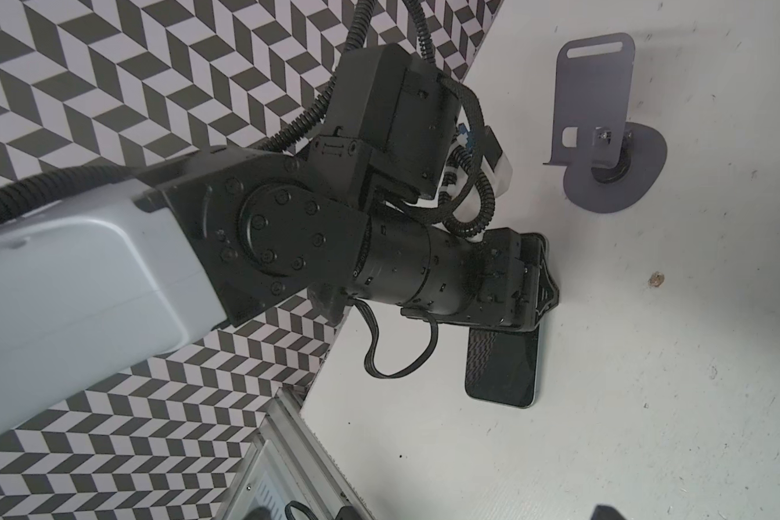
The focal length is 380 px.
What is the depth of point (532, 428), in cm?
33.7
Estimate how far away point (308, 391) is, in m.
0.539
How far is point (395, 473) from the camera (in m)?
0.416
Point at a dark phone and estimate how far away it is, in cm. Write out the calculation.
Position in the image: (500, 370)
Edge pixels: (466, 363), (537, 367)
Span in pixels = sqrt((537 - 466)^2 + (367 - 363)^2) = 71 px
True span ≈ 6.7 cm
Distance from the camera = focal length * true span / span in pixels = 380 * 6.7 / 71 = 35.9 cm
